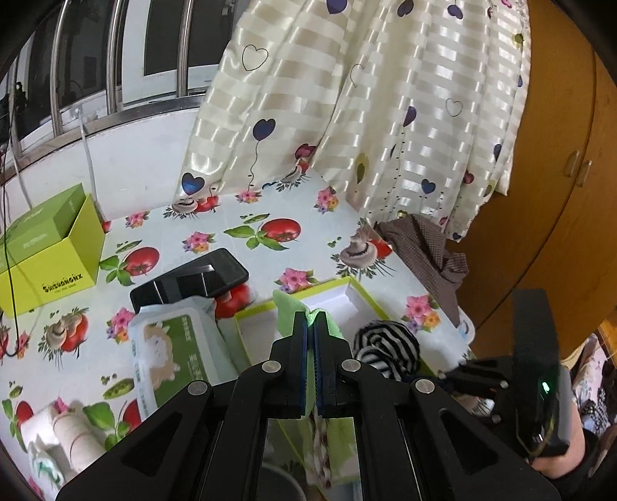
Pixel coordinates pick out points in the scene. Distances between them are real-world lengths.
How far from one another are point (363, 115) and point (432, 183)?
12.63 inches

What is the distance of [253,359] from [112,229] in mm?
395

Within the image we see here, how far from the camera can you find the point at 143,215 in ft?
1.291

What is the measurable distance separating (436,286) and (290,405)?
0.550 metres

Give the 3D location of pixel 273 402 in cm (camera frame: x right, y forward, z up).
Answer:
(-1.1, 6.5, -4.6)

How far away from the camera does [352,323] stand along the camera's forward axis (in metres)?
0.279

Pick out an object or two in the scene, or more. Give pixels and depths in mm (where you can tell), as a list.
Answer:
- barred window (127,66)
- black glossy phone screen (189,279): 288 mm
- floral-printed table (270,215): 437 mm

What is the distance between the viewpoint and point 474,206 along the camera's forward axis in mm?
656

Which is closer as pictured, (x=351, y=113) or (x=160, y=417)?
(x=160, y=417)

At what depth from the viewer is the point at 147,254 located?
32.4cm

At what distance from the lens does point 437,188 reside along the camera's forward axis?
2.057ft

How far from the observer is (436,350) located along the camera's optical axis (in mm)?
251

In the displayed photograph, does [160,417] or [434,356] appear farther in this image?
[434,356]

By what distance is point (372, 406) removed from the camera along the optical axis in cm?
5.7

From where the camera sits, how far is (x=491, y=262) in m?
0.716

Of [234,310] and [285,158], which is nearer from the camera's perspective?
[234,310]

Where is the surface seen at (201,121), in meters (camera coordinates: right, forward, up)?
(-0.184, 0.336, 0.240)

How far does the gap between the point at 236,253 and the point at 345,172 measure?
0.342 meters
